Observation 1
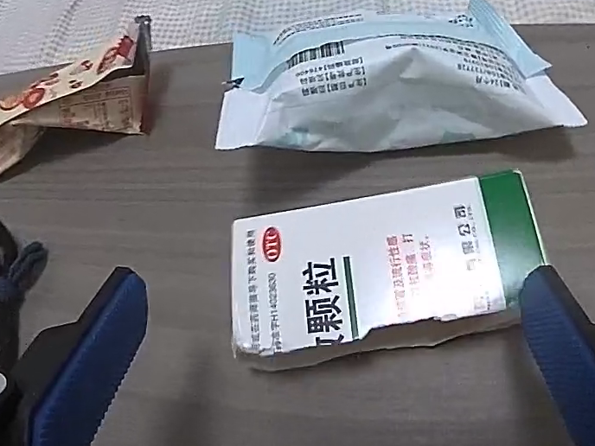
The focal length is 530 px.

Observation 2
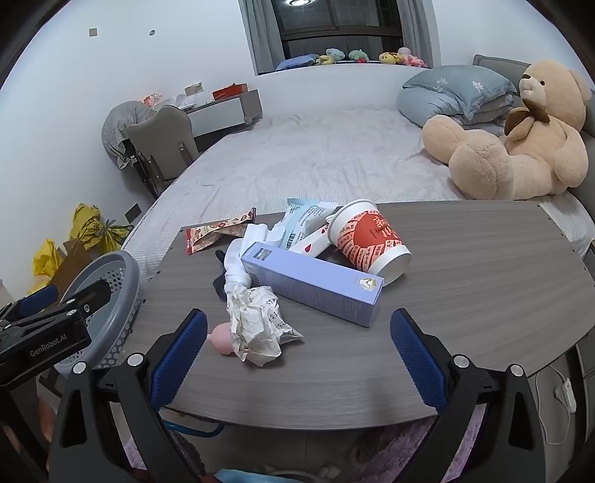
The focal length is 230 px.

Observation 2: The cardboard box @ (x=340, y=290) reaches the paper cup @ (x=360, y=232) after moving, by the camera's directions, 0.027 m to the right, 0.054 m up and 0.030 m forward.
